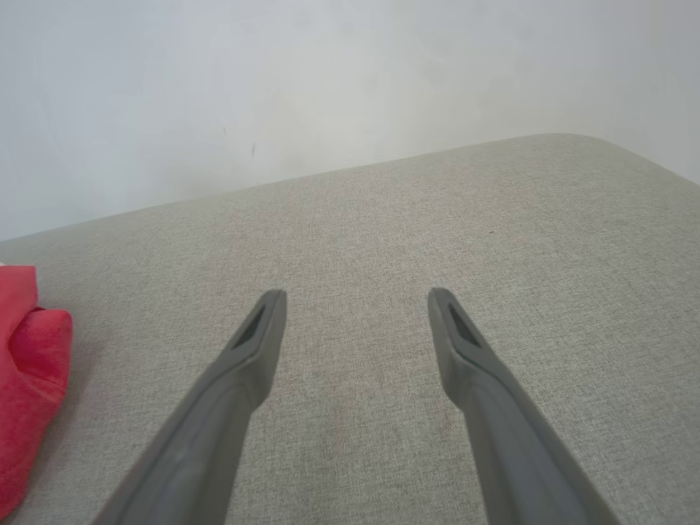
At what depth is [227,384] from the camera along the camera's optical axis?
0.078m

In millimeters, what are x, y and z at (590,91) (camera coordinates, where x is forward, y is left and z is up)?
(516, -369, 262)

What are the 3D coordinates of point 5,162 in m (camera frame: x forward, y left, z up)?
(0.532, 0.512, 0.149)

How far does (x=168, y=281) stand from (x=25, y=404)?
4.51 inches

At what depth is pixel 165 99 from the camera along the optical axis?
0.499 meters

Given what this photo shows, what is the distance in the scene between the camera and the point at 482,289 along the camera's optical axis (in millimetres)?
209

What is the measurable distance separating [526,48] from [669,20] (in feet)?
0.709

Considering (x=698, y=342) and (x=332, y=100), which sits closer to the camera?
(x=698, y=342)

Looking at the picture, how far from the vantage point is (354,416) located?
164mm

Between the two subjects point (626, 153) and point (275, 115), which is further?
point (275, 115)

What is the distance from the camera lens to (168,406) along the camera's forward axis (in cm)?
18.5

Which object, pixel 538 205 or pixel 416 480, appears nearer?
pixel 416 480

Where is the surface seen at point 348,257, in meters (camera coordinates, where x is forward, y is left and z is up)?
(0.252, 0.000, 0.003)

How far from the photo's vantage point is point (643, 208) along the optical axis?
0.254 metres

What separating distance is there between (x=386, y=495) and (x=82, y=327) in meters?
0.222

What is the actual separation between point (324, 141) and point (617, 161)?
0.377m

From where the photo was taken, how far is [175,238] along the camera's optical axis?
12.60 inches

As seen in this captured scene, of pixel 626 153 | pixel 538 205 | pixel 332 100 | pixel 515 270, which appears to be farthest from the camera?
pixel 332 100

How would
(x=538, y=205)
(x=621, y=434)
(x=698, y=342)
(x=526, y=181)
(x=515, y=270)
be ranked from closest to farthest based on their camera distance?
(x=621, y=434) → (x=698, y=342) → (x=515, y=270) → (x=538, y=205) → (x=526, y=181)

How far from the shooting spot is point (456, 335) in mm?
87

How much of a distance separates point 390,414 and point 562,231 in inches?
7.01

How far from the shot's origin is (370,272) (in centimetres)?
23.5

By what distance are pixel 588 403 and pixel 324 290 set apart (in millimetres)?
151
